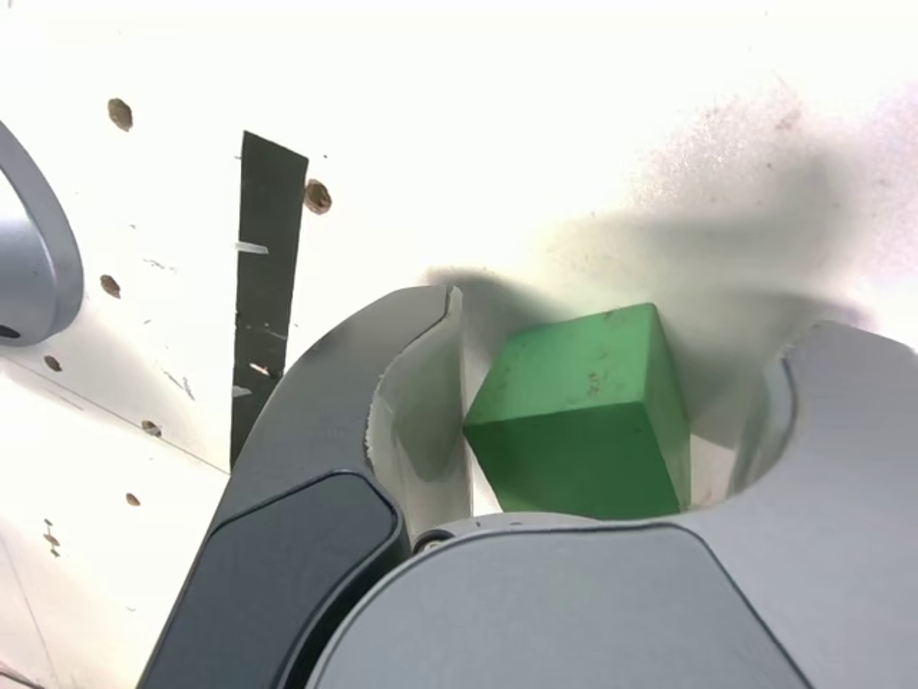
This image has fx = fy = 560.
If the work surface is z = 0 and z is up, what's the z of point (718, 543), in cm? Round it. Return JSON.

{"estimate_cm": 9}

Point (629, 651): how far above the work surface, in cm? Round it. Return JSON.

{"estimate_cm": 10}

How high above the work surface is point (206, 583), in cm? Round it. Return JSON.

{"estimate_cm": 10}

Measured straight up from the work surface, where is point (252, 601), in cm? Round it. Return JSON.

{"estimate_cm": 10}

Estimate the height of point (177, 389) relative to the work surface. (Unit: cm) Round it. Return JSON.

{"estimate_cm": 0}

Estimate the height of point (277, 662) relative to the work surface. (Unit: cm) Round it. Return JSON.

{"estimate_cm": 11}

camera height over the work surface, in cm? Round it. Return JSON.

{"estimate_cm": 13}

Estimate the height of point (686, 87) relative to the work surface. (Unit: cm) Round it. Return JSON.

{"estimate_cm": 0}

